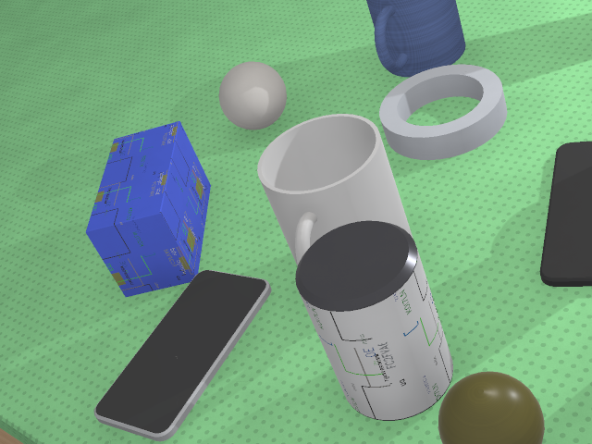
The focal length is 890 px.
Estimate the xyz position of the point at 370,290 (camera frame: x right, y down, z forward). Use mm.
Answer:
(41, 38, 494)

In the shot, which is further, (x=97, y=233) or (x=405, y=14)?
(x=405, y=14)

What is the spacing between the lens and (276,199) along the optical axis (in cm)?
60.4

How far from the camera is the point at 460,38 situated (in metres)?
0.85

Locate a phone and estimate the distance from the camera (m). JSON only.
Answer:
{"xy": [182, 354], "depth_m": 0.655}

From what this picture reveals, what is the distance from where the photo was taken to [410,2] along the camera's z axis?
806 millimetres

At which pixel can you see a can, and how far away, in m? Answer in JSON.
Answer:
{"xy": [376, 319], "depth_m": 0.499}

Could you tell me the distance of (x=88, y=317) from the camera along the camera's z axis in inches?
29.00

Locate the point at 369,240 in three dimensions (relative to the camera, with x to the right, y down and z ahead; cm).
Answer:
(4.3, 1.1, 52.6)

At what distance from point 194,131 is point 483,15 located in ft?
1.04

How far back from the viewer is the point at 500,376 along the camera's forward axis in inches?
19.46

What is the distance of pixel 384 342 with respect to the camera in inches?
20.10

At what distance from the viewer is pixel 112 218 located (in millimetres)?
697

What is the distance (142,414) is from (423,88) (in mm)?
386

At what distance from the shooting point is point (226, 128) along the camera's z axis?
898 millimetres

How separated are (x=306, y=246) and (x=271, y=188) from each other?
0.164 feet

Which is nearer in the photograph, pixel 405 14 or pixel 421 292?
pixel 421 292

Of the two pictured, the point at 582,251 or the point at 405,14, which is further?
the point at 405,14

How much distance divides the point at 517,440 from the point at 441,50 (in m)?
0.46
